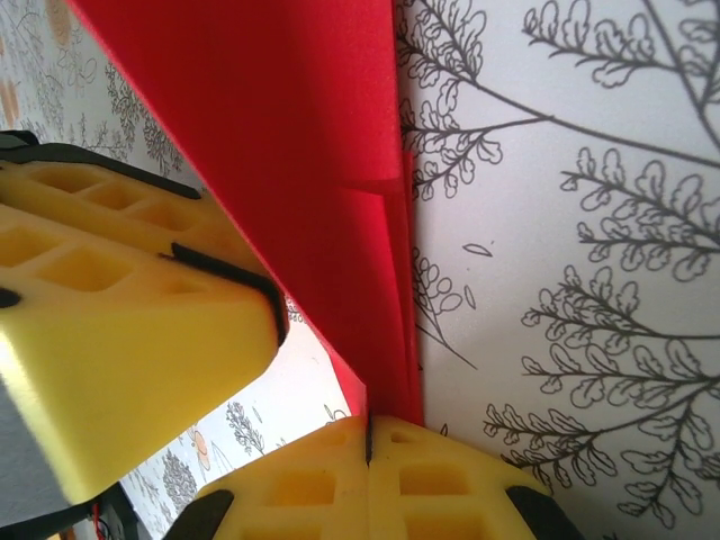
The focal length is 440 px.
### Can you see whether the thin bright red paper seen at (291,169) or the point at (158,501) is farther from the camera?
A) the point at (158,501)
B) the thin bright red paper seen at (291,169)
A

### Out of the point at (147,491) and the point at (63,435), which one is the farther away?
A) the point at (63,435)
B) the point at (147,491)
B

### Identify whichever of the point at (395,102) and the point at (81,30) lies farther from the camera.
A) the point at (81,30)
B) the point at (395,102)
A

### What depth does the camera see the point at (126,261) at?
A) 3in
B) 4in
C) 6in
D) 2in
A

